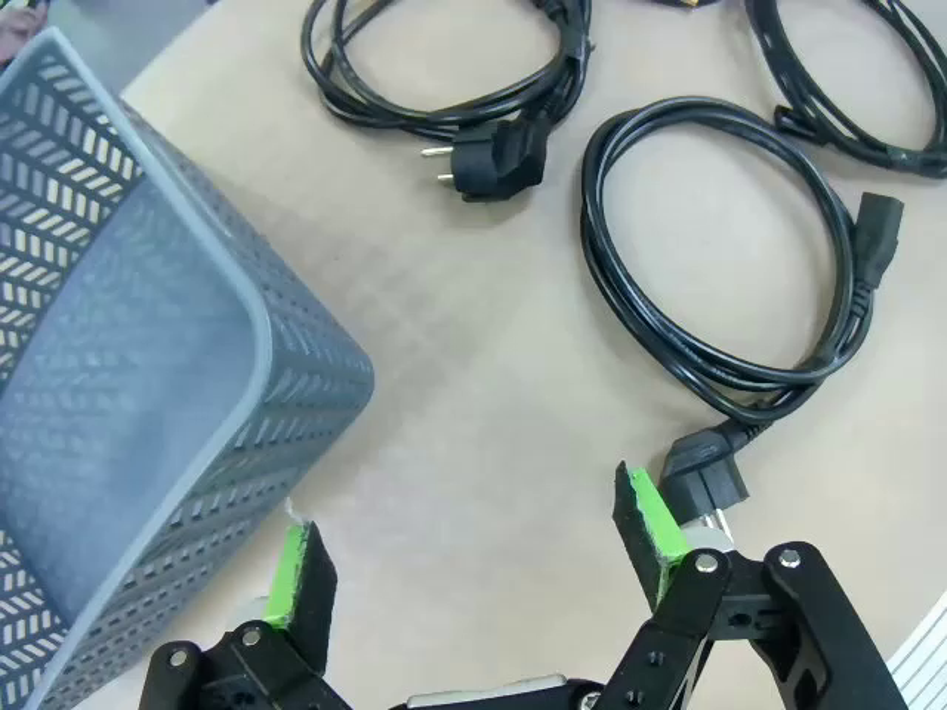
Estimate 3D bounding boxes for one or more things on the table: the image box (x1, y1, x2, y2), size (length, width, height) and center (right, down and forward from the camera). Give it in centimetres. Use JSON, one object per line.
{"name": "black power cable", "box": [582, 98, 903, 522], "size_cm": [18.3, 16.0, 3.1], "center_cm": [11.0, -4.6, 22.1]}

